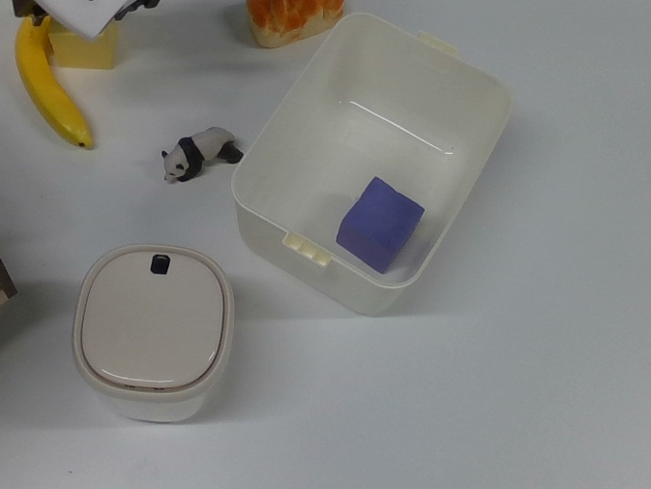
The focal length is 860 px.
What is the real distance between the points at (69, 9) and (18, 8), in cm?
14.4
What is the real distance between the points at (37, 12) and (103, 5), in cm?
16.2
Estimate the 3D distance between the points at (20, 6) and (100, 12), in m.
0.148
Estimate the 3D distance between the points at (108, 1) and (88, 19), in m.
0.024
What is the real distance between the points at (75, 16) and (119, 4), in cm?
3.9
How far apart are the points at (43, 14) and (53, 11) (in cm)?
15.4
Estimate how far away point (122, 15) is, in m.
0.946
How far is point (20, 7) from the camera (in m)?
0.852
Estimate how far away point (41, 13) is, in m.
0.877
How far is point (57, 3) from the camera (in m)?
0.734
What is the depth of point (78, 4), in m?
0.738
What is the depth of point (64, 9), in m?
0.735
